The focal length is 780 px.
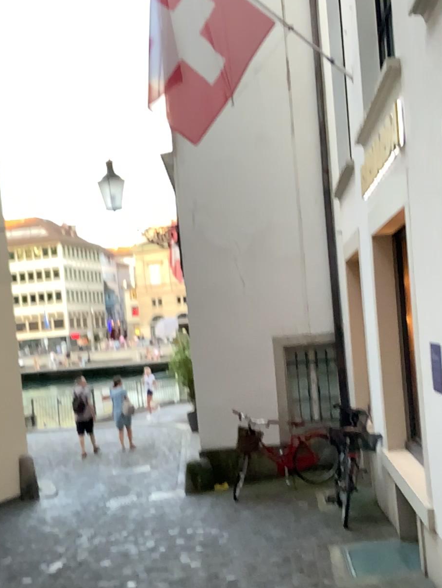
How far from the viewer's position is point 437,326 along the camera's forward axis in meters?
4.00

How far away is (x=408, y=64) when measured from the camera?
444cm

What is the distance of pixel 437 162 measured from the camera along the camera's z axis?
148 inches

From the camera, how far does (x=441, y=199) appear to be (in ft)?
12.2

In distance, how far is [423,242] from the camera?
4210 millimetres

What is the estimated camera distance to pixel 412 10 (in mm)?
4085

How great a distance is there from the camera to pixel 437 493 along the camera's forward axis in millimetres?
4156
